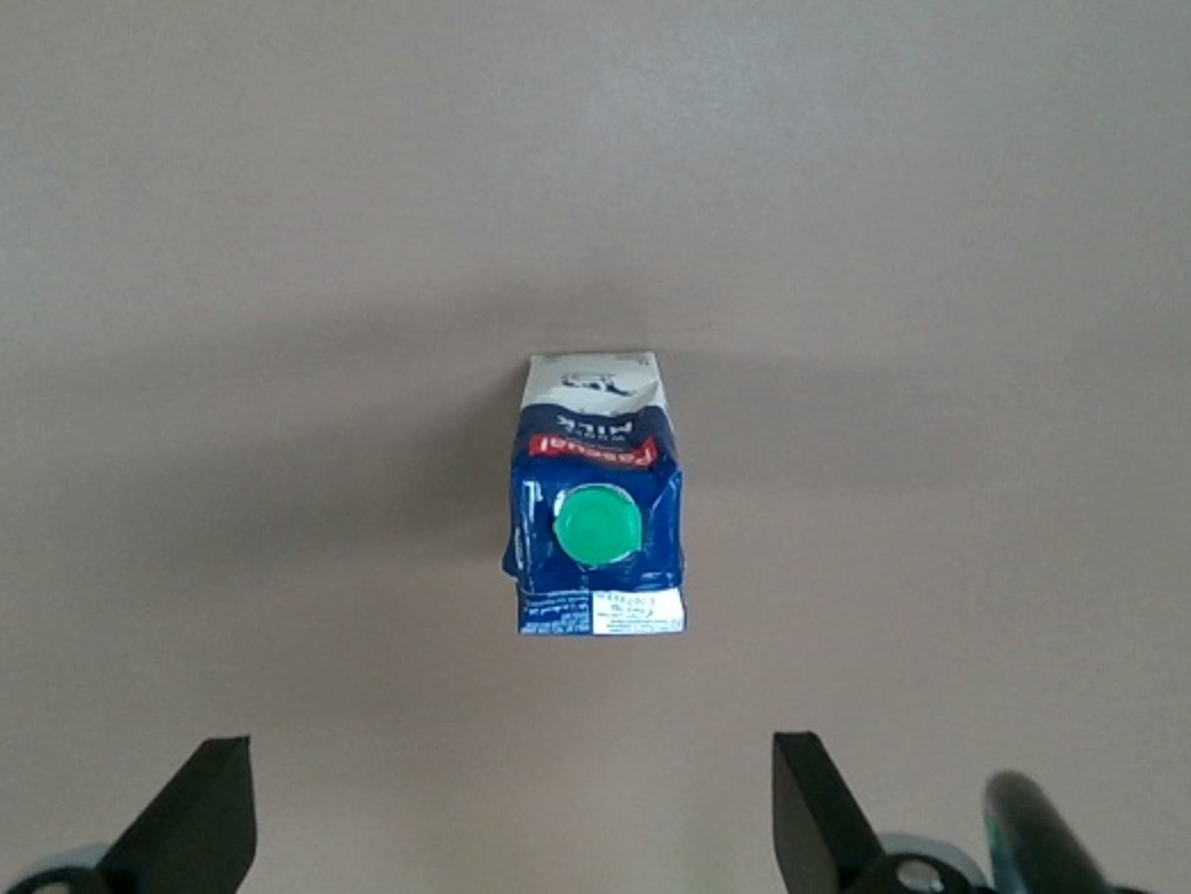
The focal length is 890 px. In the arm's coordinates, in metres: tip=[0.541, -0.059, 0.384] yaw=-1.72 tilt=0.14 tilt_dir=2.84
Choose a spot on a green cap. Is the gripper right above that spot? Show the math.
Green cap: at (598, 516)
Where the gripper would land: (550, 442)
Offset right in the image ≈ 0.019 m
Offset up in the image ≈ -0.021 m
Image right, in the arm's axes = (cos(yaw), sin(yaw)) = (cos(-1.72), sin(-1.72)) = (-0.149, -0.989)
Image up, in the arm's axes = (-sin(yaw), cos(yaw)) = (0.989, -0.149)
Move = offset right × image right + offset up × image up = 0.019 × (-0.149, -0.989) + (-0.021) × (0.989, -0.149) = (-0.024, -0.016) m
New position = tip + move = (0.541, -0.059) + (-0.024, -0.016) = (0.517, -0.075) m
Distance to move = √((-0.024)² + (-0.016)²) = 0.029 m
Lined up (within 0.02 m)? 0.029 ≥ 0.02, so no
